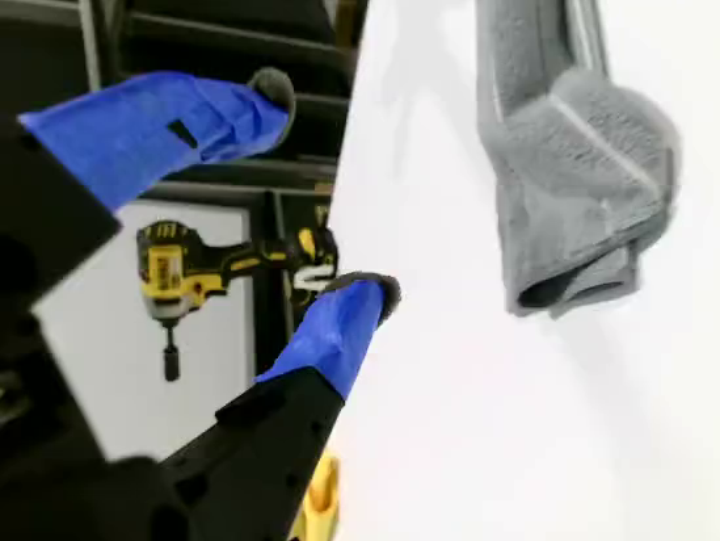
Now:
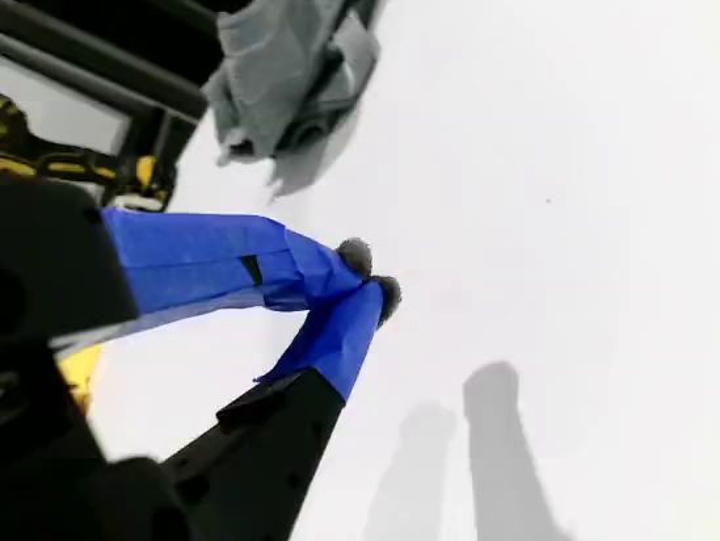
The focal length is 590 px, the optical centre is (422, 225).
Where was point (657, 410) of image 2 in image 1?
out of view
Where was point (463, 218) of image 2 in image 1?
out of view
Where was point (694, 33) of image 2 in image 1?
out of view
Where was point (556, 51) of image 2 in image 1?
out of view
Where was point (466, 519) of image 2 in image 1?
out of view
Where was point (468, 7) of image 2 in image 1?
out of view
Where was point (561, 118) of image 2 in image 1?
out of view
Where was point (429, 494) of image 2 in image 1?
out of view
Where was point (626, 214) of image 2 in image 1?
out of view
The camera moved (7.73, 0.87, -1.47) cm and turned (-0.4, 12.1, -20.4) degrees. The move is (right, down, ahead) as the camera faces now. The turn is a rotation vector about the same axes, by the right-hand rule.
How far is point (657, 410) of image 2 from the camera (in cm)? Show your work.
Match in image 1: out of view, so can't triangulate
Depth ≈ 12.0 cm
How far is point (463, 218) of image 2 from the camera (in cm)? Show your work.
Match in image 1: out of view, so can't triangulate
Depth ≈ 20.0 cm
